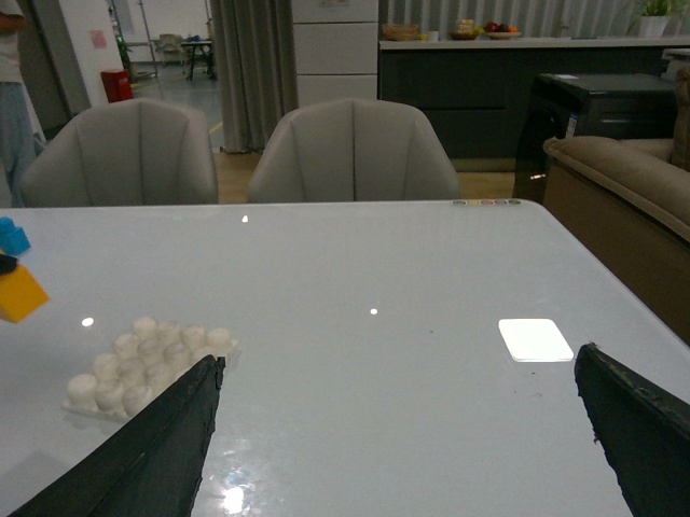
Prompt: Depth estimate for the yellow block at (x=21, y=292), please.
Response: About 35.1 cm from the camera.

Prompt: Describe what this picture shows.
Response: A glossy white table with a cluster of white rounded bumps, a white square and some colourful blocks at the left edge, with grey chairs, a brown sofa and a dark counter around it.

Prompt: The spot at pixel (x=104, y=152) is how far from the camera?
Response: 99.9 cm, roughly.

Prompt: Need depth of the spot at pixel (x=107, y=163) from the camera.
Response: It's about 100.3 cm away.

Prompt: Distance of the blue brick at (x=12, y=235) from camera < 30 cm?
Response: No

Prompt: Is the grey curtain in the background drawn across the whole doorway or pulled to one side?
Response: Pulled to one side

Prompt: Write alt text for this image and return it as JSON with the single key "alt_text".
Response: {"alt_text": "View over a shiny white table between two dark gripper fingers, with two grey chairs on the far side and a brown sofa to the right."}

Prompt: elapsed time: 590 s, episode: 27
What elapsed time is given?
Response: 590 s

